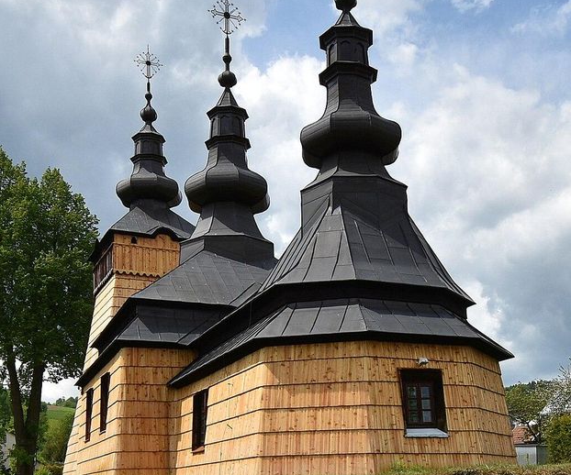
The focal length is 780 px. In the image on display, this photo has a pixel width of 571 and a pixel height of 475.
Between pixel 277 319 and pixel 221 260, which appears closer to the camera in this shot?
pixel 277 319

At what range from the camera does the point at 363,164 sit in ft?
62.7

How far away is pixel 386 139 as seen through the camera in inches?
760

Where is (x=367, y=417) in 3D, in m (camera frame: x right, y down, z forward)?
(1.44, 3.16, 13.63)

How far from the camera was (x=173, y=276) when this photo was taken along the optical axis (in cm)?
2287

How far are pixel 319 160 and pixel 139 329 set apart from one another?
646 cm

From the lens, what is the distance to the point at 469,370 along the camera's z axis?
14.7m

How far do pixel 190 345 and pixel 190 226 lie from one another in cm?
974

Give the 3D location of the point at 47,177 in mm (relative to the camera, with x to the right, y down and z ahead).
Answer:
(-9627, -2436, 32424)

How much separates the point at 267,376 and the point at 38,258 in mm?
17978

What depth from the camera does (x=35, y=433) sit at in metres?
30.8

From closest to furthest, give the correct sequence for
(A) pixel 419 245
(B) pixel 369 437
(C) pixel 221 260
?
(B) pixel 369 437, (A) pixel 419 245, (C) pixel 221 260

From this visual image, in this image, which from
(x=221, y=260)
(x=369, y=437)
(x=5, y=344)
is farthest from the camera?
(x=5, y=344)

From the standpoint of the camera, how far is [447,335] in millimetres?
14562

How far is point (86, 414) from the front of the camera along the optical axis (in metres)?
24.3

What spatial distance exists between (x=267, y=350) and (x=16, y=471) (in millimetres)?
20826

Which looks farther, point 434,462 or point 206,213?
point 206,213

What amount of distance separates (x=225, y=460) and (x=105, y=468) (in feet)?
19.8

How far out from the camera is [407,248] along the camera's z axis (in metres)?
17.2

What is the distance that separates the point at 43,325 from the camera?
96.8ft

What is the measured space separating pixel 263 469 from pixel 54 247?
19493 millimetres

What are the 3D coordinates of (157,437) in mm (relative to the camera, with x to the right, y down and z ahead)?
(-3176, 4996, 19692)

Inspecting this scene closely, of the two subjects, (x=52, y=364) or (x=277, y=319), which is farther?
(x=52, y=364)
